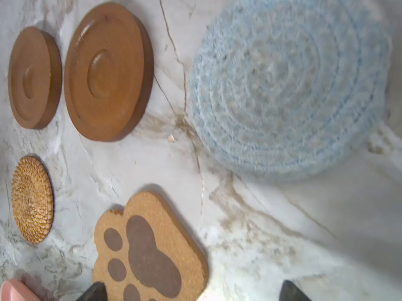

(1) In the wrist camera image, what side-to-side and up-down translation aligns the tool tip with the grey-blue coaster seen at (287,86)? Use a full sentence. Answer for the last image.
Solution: Pointing the fingers straight at the grey-blue coaster seen at (287,86) calls for a shift of 50 millimetres right and 79 millimetres up.
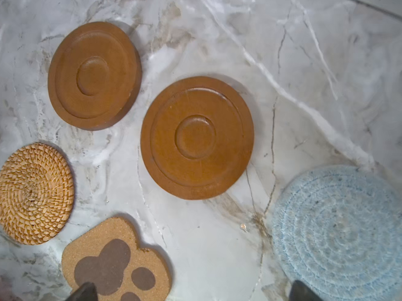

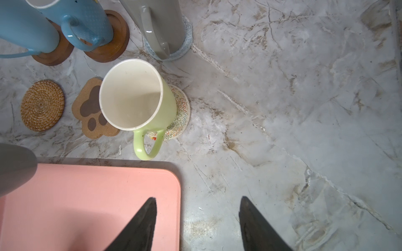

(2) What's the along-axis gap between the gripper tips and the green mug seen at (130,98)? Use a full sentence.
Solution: The approach-axis offset between the TCP and the green mug seen at (130,98) is 152 millimetres.
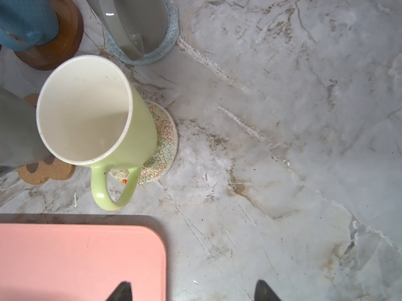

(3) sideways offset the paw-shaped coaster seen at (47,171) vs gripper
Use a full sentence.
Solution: The side offset from the fingertips to the paw-shaped coaster seen at (47,171) works out to 197 millimetres left.
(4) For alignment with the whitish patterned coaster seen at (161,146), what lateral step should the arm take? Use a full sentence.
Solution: The side offset from the fingertips to the whitish patterned coaster seen at (161,146) works out to 42 millimetres left.
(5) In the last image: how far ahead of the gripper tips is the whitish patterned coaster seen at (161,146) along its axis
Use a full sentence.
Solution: For the fingertips to be even with the whitish patterned coaster seen at (161,146), the arm must advance 183 millimetres.
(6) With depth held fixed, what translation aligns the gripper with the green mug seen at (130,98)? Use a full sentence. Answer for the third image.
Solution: To line the gripper up with the green mug seen at (130,98), it should move 107 millimetres left and 23 millimetres up.
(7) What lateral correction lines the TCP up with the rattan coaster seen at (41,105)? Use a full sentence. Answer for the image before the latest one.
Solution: With respect to the gripper tips, the lateral displacement of the rattan coaster seen at (41,105) is 341 millimetres left.
